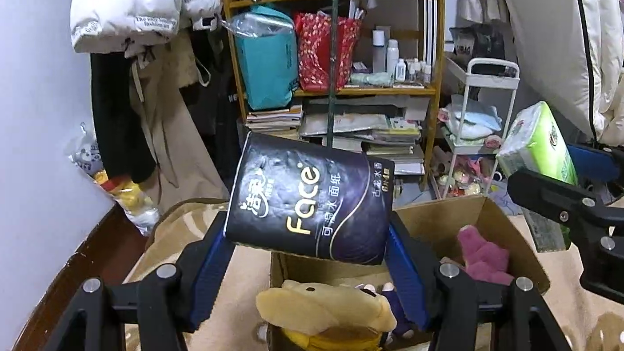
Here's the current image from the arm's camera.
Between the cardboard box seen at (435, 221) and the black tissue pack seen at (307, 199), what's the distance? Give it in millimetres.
235 millimetres

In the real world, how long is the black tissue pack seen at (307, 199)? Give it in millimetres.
61 millimetres

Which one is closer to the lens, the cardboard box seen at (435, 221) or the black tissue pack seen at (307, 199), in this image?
The black tissue pack

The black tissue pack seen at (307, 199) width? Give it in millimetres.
43 millimetres

